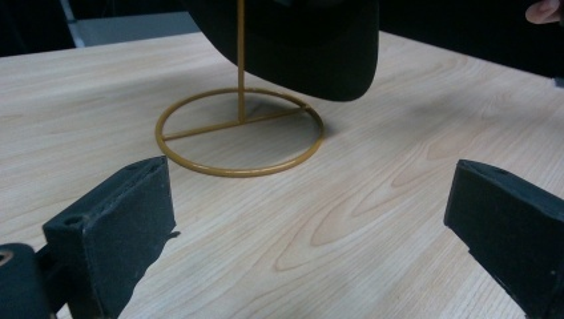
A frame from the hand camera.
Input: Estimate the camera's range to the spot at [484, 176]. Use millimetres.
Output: 77
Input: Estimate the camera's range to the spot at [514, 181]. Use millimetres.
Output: 74
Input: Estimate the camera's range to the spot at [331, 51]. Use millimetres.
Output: 216
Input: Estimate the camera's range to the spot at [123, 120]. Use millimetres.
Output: 283
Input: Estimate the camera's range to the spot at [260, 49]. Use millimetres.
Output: 259
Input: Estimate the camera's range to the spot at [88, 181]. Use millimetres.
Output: 212
